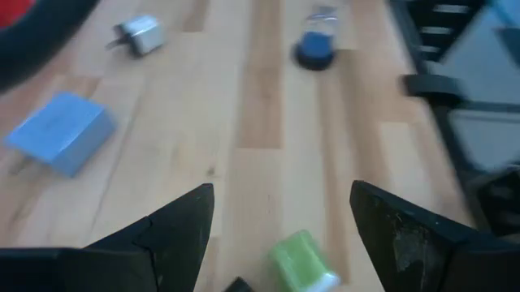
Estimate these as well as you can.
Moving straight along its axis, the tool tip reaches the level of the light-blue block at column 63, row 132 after 8.4 cm.
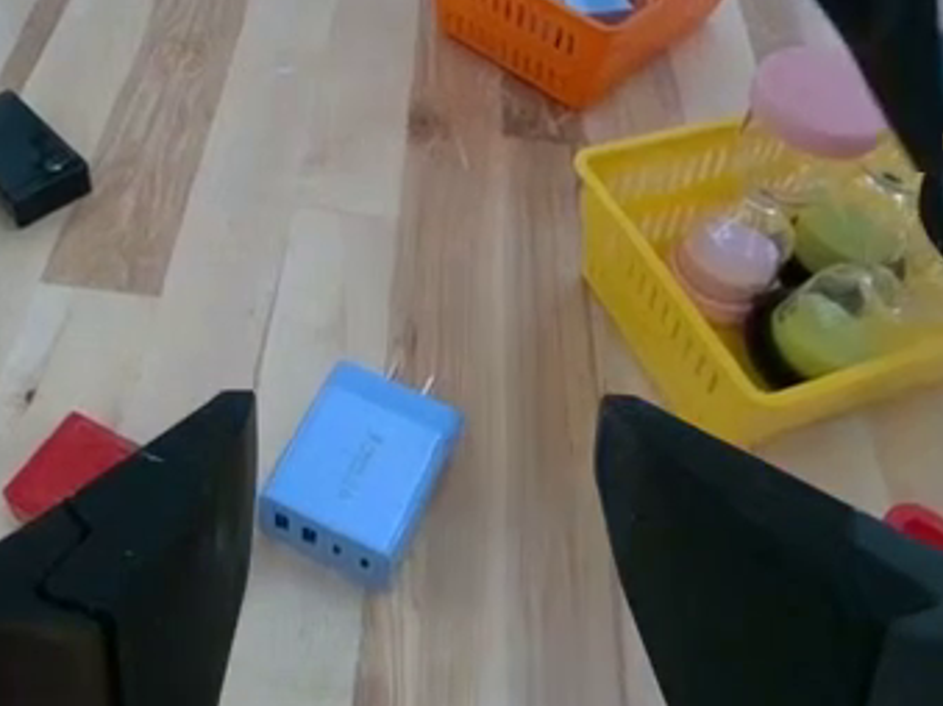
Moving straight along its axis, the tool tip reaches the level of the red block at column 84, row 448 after 14.8 cm.
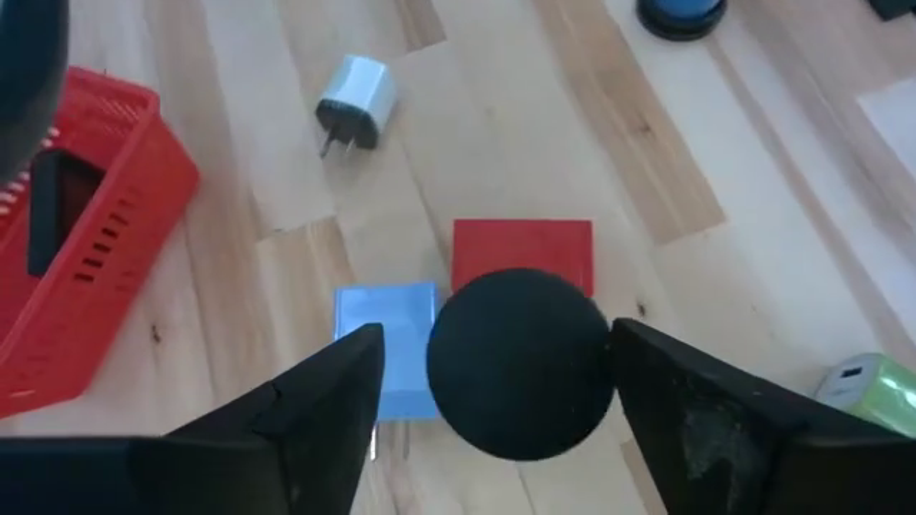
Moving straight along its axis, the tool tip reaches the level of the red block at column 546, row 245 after 9.9 cm.
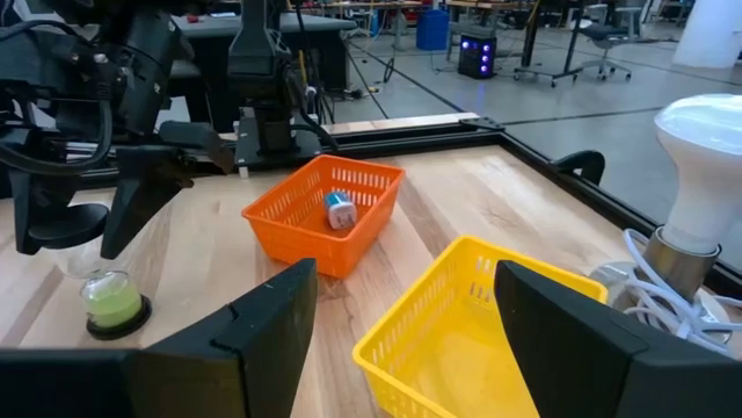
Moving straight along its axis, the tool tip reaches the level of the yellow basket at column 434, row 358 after 12.6 cm.
